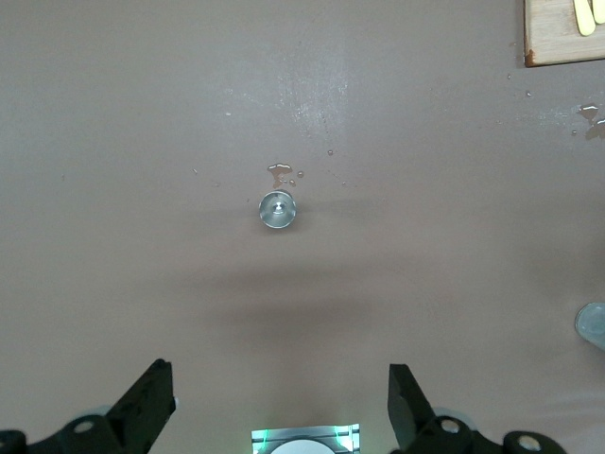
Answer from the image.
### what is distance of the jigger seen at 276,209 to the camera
58.8 centimetres

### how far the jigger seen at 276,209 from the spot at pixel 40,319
43.9 centimetres

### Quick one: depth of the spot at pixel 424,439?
9.9 centimetres

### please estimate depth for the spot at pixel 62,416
63.8 centimetres

